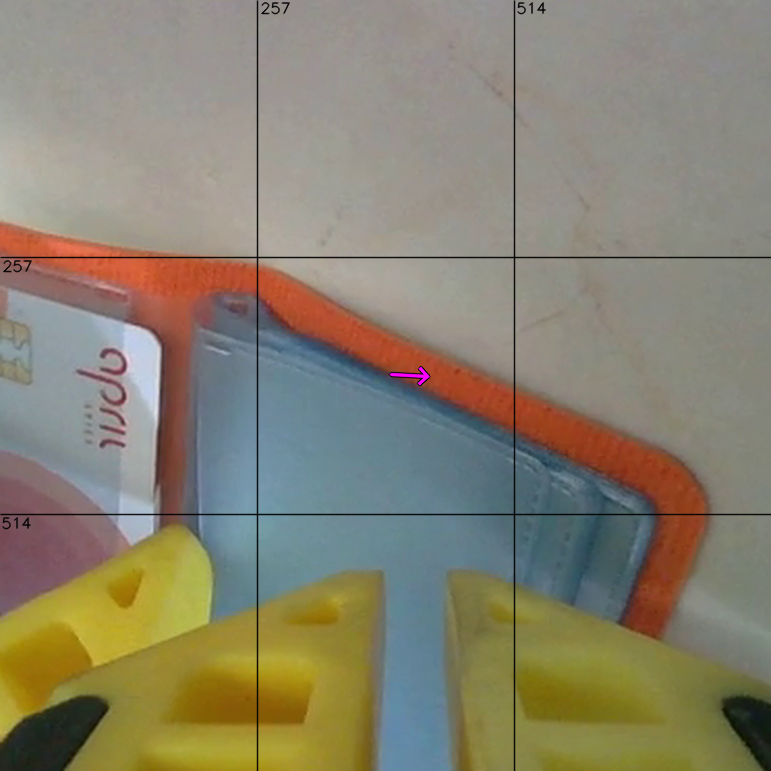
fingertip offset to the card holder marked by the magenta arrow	0.00 m to the right / 0.02 m up / 0.03 m forward
